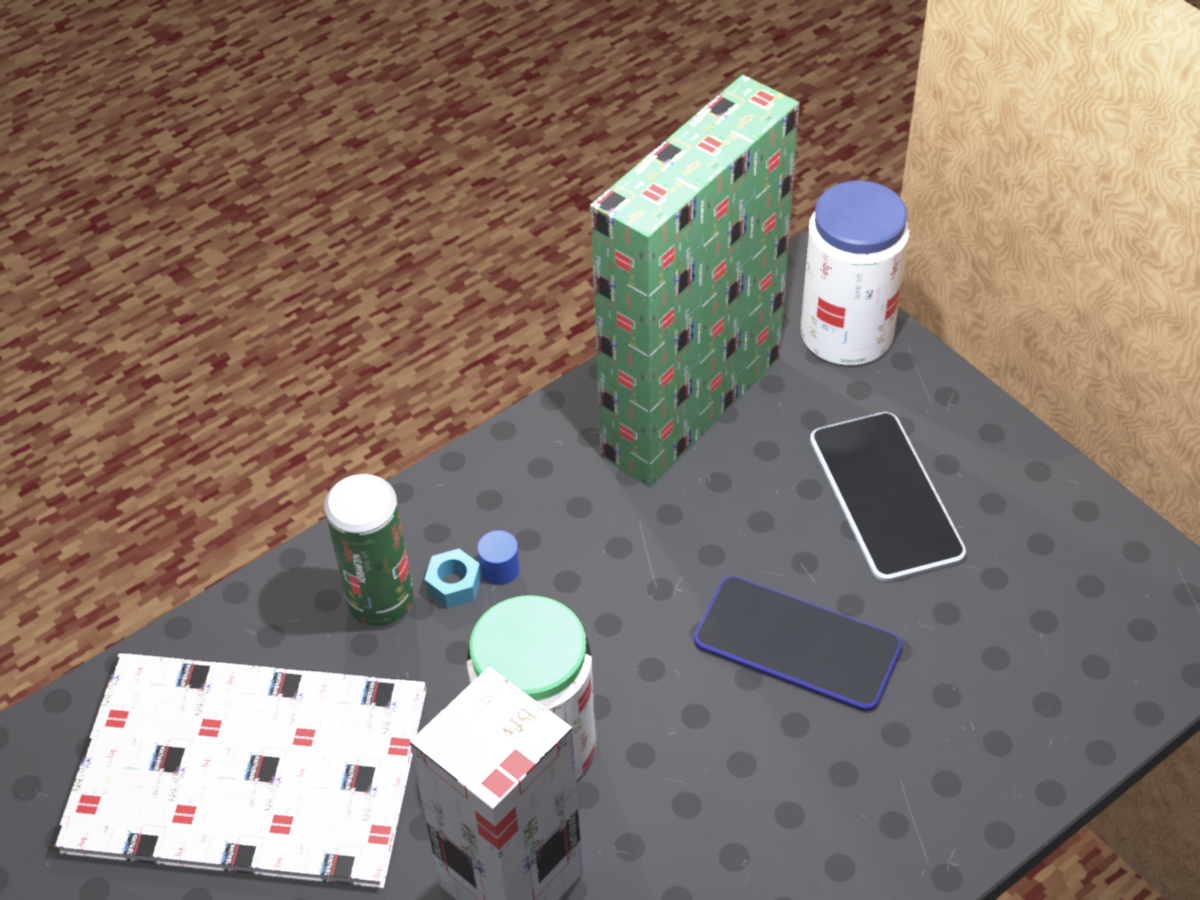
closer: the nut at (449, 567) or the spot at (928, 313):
the nut at (449, 567)
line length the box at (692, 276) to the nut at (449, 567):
0.30 m
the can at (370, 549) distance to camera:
1.34 m
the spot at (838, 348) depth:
1.57 m
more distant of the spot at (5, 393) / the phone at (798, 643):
the spot at (5, 393)
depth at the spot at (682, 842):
1.30 m
